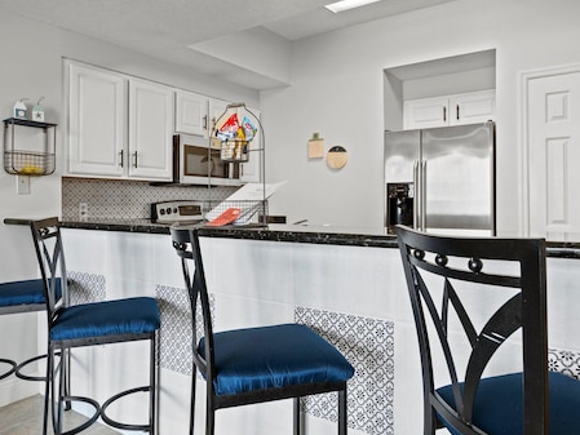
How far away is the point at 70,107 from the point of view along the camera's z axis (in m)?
2.99

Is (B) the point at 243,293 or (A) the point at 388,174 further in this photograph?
(A) the point at 388,174

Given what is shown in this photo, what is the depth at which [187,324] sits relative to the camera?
2.08m

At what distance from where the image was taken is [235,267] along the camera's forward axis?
1879 millimetres

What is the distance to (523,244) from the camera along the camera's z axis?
2.41 feet

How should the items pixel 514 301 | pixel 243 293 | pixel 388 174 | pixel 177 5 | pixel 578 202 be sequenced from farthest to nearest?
1. pixel 388 174
2. pixel 578 202
3. pixel 177 5
4. pixel 243 293
5. pixel 514 301

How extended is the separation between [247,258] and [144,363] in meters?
0.90

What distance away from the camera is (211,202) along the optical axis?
466 centimetres

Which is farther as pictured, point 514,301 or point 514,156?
point 514,156

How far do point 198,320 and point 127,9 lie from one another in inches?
77.6

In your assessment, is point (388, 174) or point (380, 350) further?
point (388, 174)

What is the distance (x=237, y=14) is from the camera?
2.88 m

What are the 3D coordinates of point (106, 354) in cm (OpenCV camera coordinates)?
(-99, 74, 244)

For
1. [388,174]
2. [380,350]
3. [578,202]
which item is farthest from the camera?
[388,174]

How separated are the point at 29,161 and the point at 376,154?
110 inches

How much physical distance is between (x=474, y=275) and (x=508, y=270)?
1.78ft

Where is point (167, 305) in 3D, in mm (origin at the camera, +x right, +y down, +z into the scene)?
(-585, 417, 2155)

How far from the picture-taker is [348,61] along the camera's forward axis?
4277 millimetres

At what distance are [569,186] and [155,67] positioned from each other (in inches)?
129

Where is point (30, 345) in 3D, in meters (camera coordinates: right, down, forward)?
(-1.61, 0.79, 2.79)

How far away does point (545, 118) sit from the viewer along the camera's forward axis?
3.38 m

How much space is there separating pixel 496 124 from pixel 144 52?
280 cm

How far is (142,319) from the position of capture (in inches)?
69.7
